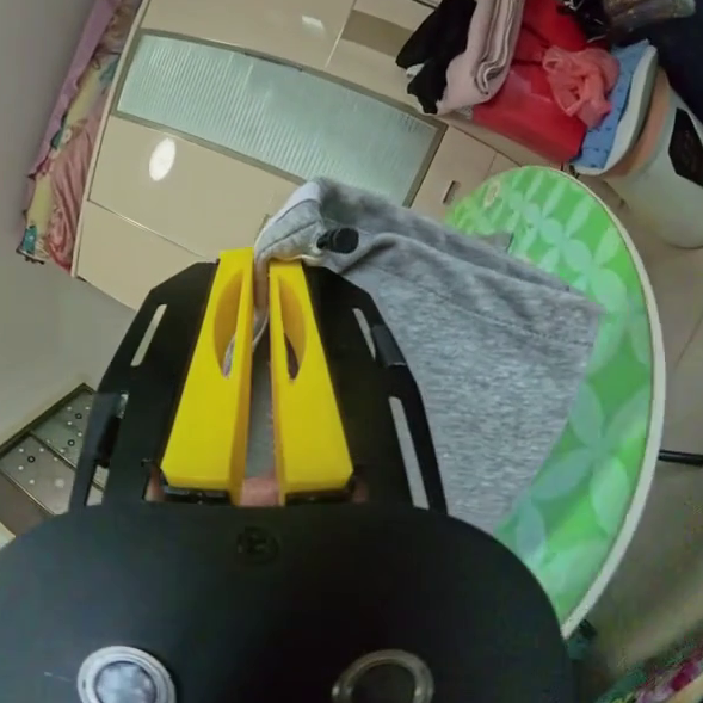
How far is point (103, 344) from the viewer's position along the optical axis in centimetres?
238.0

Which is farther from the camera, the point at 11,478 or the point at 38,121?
the point at 11,478

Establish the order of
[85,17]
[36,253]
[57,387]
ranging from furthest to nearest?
[57,387]
[36,253]
[85,17]

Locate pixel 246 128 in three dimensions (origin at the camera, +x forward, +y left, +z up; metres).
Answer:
(1.072, 0.376, 0.871)

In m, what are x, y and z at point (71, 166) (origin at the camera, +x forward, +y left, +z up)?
(1.131, 1.424, 0.941)

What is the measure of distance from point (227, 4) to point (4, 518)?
10.487 feet

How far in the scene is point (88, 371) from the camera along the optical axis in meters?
2.516

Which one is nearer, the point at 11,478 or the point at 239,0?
the point at 239,0

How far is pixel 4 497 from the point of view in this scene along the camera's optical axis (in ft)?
4.480

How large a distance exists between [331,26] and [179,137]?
0.785 m

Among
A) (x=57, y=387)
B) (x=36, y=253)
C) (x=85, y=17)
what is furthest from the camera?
(x=57, y=387)

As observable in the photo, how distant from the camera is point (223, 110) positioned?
1.036 m

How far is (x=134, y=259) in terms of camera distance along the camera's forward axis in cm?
135.1

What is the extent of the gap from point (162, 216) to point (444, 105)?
1.229 m

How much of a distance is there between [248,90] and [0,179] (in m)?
1.535

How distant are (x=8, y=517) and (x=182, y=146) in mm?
2568

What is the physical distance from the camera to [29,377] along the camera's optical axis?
2.032 metres

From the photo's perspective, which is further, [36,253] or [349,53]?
[36,253]

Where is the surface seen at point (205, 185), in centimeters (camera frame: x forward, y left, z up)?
(117.8, 58.6, 68.7)

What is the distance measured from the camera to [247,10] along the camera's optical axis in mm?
825

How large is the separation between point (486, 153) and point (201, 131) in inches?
44.63

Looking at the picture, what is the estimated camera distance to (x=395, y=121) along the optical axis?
1.048 meters

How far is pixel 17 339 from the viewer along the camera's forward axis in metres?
1.814
